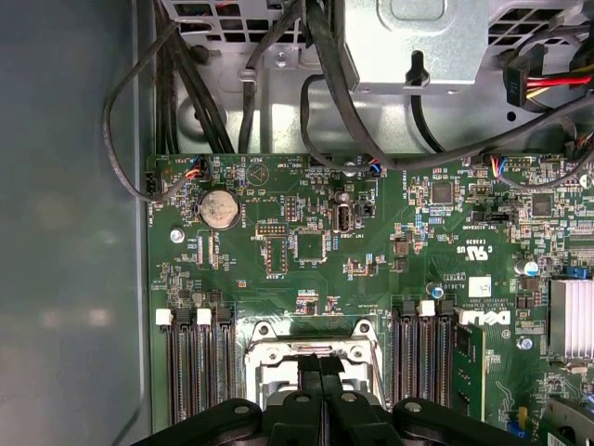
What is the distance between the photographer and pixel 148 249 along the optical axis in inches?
7.86

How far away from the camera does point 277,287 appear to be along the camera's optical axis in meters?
0.203

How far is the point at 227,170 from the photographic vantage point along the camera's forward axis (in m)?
0.200

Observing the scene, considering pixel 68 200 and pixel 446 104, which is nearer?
pixel 68 200

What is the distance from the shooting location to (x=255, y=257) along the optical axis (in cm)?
20.2

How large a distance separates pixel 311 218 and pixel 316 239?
1.2 centimetres

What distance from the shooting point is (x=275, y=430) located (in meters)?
0.088

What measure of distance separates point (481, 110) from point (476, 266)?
0.093 m

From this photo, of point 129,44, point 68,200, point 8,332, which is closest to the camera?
point 8,332

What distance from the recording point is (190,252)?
20.0 centimetres

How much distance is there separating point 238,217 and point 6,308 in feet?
0.375

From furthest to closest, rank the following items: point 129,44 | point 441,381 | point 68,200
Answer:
1. point 441,381
2. point 129,44
3. point 68,200

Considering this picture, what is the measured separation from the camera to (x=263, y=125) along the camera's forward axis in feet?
0.704

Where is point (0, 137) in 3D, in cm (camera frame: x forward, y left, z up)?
(9.6, 7.9, 2.4)

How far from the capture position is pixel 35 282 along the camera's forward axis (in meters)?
0.112

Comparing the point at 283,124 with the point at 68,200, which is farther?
the point at 283,124

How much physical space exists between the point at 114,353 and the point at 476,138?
0.226 meters

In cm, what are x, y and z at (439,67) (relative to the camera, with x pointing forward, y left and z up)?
(12.0, -4.7, 5.3)

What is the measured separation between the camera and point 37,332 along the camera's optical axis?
0.113 meters

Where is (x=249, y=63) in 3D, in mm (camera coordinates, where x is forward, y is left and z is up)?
(208, 27, 94)

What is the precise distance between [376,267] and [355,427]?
0.121 m

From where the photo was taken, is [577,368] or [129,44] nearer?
[129,44]

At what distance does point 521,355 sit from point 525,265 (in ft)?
0.178
